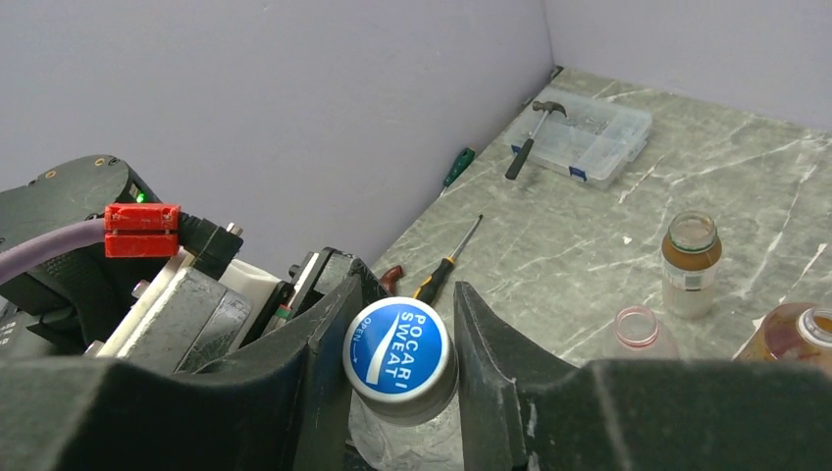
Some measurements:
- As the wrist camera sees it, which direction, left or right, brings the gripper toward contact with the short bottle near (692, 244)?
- right
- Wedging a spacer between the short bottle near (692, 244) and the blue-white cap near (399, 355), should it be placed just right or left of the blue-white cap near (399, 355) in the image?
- right
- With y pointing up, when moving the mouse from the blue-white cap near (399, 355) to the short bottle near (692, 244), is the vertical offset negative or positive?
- positive
